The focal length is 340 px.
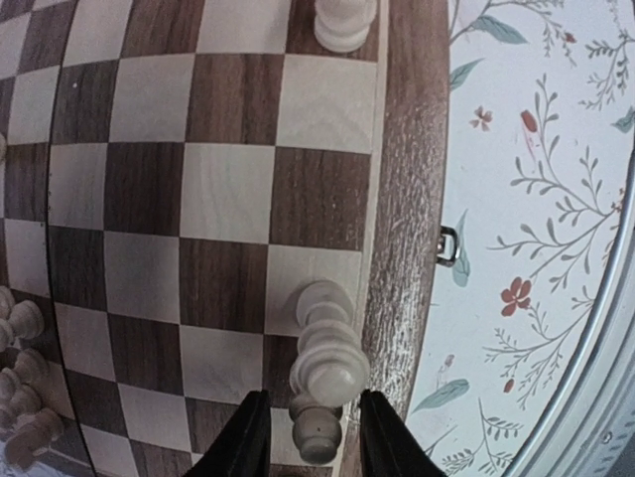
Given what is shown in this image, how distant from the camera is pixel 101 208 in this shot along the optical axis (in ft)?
0.334

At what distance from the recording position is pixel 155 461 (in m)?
0.116

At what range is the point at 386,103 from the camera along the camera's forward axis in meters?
0.100

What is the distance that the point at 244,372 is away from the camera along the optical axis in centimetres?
11.1

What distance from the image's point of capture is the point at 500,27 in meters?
0.119

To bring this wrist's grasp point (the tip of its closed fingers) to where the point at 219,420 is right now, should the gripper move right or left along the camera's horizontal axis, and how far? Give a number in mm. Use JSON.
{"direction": "left", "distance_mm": 37}

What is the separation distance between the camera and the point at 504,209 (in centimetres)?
13.0

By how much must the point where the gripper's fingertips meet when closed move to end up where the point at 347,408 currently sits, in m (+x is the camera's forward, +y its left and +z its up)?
(0.020, -0.012, -0.013)

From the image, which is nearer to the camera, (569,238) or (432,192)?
(432,192)

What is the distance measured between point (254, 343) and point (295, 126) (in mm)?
72

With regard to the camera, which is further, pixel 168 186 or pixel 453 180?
pixel 453 180

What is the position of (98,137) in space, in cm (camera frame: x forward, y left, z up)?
(9.9, 7.6, 3.4)

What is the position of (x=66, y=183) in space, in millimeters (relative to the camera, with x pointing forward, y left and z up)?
(100, 91, 18)

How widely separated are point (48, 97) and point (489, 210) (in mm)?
185

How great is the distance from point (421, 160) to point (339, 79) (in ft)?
0.120

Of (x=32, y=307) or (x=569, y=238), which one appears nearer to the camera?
(x=32, y=307)

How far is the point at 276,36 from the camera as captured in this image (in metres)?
0.096

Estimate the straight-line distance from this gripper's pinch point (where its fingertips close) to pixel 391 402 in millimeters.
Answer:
37

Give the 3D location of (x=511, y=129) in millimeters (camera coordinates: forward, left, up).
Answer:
(125, -85, 45)

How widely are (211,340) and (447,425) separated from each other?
12.4 centimetres

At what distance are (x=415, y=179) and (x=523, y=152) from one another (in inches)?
2.61

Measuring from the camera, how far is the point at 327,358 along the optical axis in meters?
0.063

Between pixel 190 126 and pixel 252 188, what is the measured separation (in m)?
0.029

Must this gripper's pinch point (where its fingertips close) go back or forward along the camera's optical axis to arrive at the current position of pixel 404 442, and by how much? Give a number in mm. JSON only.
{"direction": "back", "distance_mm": 29}

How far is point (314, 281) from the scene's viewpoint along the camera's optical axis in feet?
0.351
